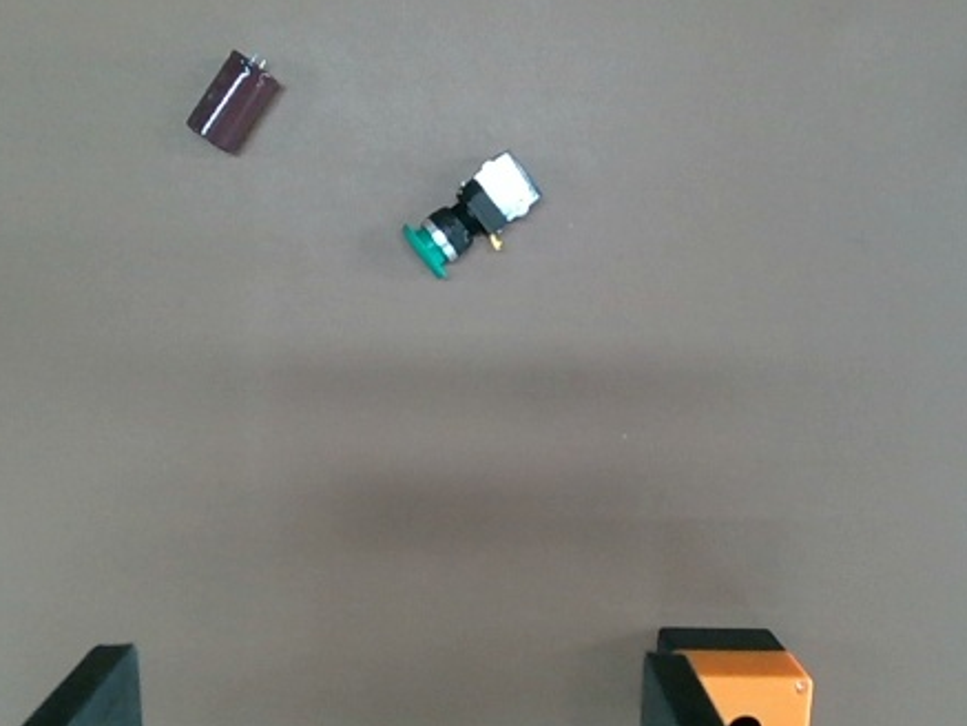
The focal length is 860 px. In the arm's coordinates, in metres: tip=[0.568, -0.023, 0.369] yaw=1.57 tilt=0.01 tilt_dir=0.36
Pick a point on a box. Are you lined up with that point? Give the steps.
Box: pixel (749, 691)
Going straight down, the gripper lands at: (429, 379)
Offset right in the image ≈ 0.187 m
Offset up in the image ≈ -0.180 m
Image right, in the arm's axes = (cos(yaw), sin(yaw)) = (cos(1.57), sin(1.57)) = (0.001, 1.000)
Image up, in the arm's axes = (-sin(yaw), cos(yaw)) = (-1.000, 0.001)
Move = offset right * image right + offset up * image up = 0.187 * (0.001, 1.000) + (-0.180) * (-1.000, 0.001) = (0.180, 0.187) m
Target = tip + move = (0.568, -0.023) + (0.180, 0.187) = (0.748, 0.164) m
Length of the move = sqrt(0.180^2 + 0.187^2) = 0.260 m
Lined up (within 0.02 m)? 0.260 >= 0.02, so no
